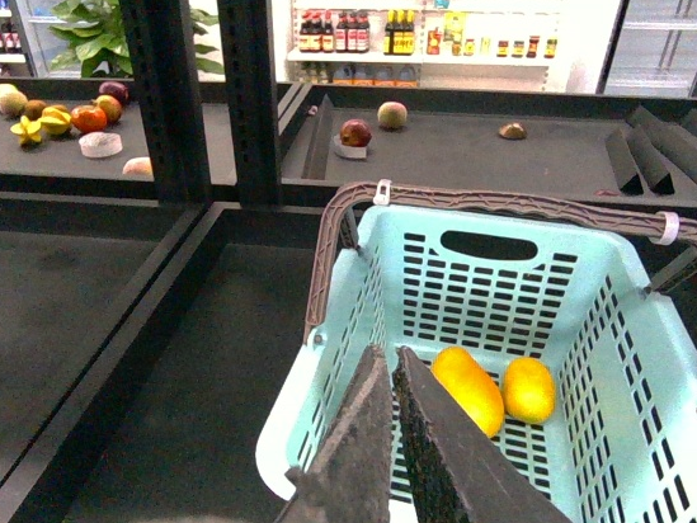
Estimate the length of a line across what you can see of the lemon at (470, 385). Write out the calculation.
Actual span ≈ 9.8 cm
Edge pixels: (441, 352), (502, 422)
Apparent span = √((502 − 441)² + (422 − 352)²) = 93 px
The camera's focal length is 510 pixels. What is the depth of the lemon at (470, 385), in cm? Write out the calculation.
Depth = focal length × actual span / apparent span = 510 × 9.8 / 93 = 53.7 cm
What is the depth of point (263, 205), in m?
0.902
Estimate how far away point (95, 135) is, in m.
1.284
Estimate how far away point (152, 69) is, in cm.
77.9
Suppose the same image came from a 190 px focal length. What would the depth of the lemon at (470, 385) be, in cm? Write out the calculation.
Depth = focal length × actual span / apparent span = 190 × 9.8 / 93 = 20.0 cm
